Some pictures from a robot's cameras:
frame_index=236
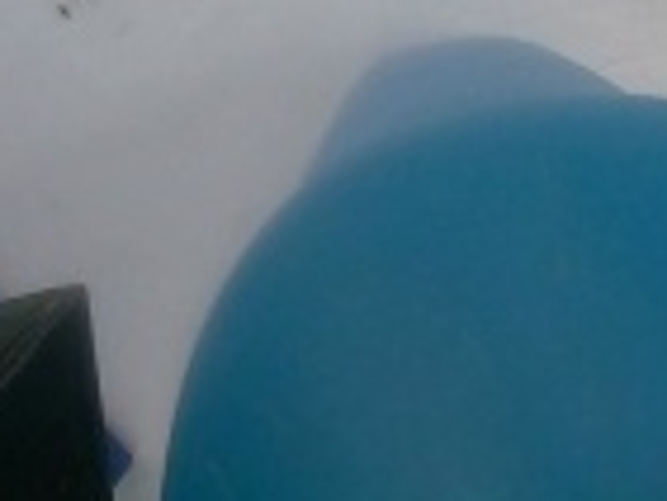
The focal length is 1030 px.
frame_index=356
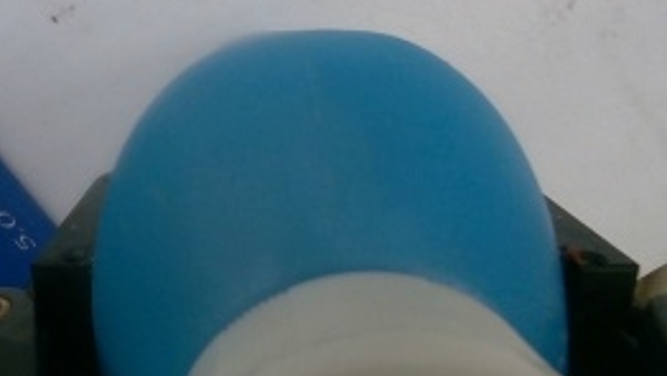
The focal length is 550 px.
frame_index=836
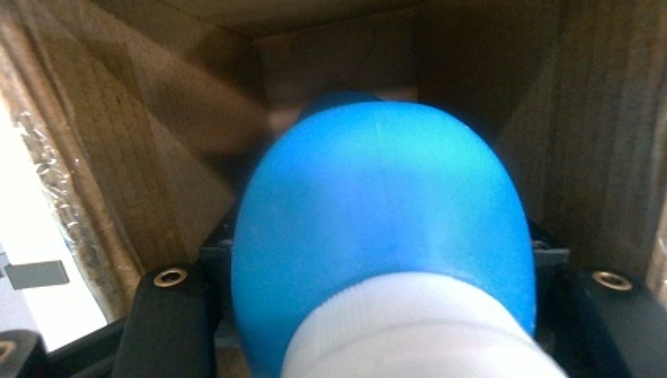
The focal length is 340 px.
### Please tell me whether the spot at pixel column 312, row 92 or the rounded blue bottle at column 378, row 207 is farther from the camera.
the spot at pixel column 312, row 92

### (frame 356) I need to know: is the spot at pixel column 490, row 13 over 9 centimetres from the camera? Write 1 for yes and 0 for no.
1

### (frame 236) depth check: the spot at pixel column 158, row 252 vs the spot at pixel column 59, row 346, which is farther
the spot at pixel column 158, row 252

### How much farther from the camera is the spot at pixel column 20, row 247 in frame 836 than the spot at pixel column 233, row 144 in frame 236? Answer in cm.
5.7 centimetres

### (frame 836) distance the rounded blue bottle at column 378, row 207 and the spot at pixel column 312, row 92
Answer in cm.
18.9 centimetres

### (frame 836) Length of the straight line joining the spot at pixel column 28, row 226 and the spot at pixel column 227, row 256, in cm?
28.7 centimetres

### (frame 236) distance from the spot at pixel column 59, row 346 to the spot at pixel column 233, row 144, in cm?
12.6 centimetres

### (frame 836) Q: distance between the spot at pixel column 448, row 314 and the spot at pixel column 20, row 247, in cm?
35.3 centimetres

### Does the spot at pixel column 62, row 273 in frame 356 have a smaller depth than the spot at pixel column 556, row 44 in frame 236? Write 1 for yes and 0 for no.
1

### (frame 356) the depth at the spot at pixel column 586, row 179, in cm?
24.3 centimetres

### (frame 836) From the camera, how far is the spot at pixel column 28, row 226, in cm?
26.8 centimetres

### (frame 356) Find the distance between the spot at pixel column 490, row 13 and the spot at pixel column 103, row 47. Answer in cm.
14.8 centimetres

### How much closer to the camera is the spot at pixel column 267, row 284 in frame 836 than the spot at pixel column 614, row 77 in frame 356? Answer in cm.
16.9 centimetres

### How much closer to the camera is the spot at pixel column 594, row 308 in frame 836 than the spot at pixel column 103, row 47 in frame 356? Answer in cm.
13.4 centimetres

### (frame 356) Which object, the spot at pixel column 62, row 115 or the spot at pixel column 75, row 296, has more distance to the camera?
the spot at pixel column 62, row 115

